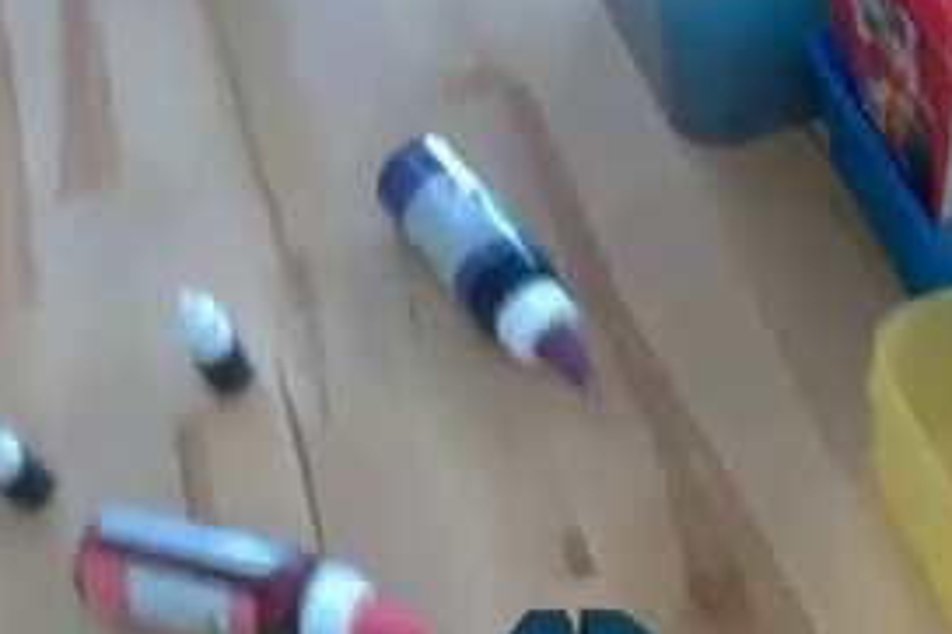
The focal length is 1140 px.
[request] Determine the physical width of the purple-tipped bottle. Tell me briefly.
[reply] Close to 0.032 meters.
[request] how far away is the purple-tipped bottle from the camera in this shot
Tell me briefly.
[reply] Somewhere near 0.398 meters.
